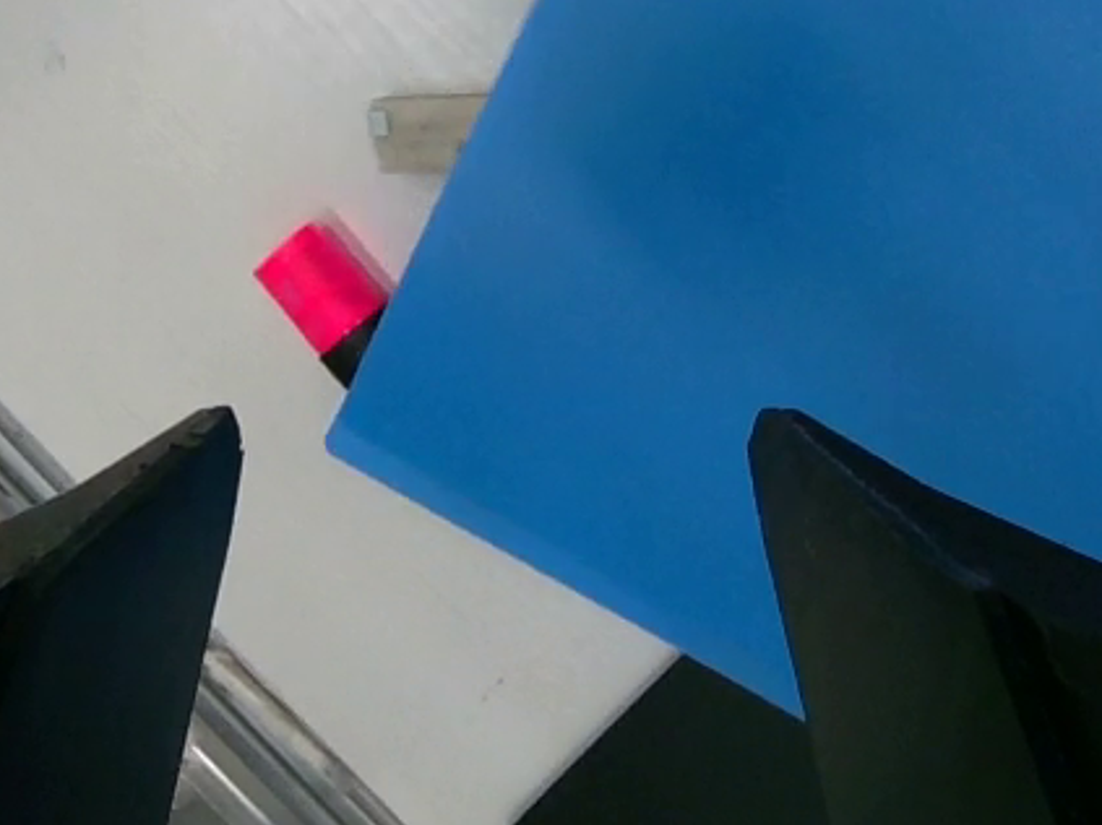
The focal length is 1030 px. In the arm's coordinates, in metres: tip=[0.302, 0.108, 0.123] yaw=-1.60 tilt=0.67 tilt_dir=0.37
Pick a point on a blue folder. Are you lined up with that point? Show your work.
Blue folder: at (905, 118)
Spot straight below the gripper: (632, 263)
Offset right in the picture ≈ 0.061 m
Offset up in the picture ≈ 0.037 m
Picture right, in the arm's axes = (cos(yaw), sin(yaw)) = (cos(-1.60), sin(-1.60)) = (-0.029, -1.000)
Picture up, in the arm's axes = (-sin(yaw), cos(yaw)) = (1.000, -0.029)
Move = offset right × picture right + offset up × picture up = 0.061 × (-0.029, -1.000) + 0.037 × (1.000, -0.029) = (0.035, -0.062) m
New position = tip + move = (0.302, 0.108) + (0.035, -0.062) = (0.337, 0.046) m
Length of the move = √(0.035² + (-0.062)²) = 0.071 m
Lined up (within 0.02 m)? 0.071 ≥ 0.02, so no
